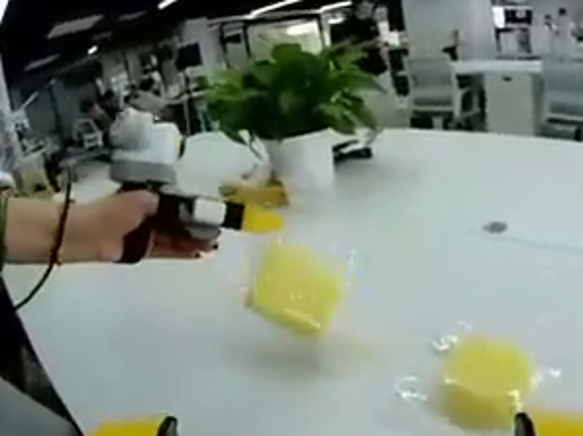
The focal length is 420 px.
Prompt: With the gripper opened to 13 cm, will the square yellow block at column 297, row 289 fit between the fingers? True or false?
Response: True

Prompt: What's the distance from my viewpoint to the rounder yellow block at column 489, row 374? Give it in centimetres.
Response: ~32.3 cm

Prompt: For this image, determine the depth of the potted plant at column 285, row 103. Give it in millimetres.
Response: ~736 mm

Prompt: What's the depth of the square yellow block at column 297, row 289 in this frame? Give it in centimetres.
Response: ~40.8 cm

